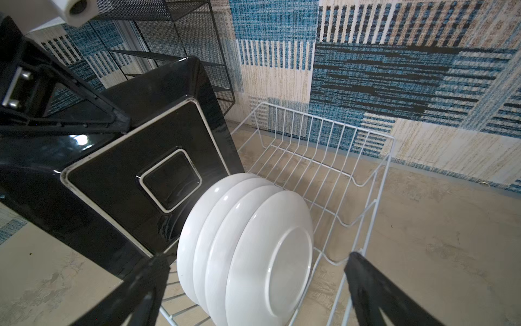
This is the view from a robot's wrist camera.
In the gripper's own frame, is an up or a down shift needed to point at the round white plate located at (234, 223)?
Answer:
down
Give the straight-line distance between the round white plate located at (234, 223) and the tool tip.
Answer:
5.4in
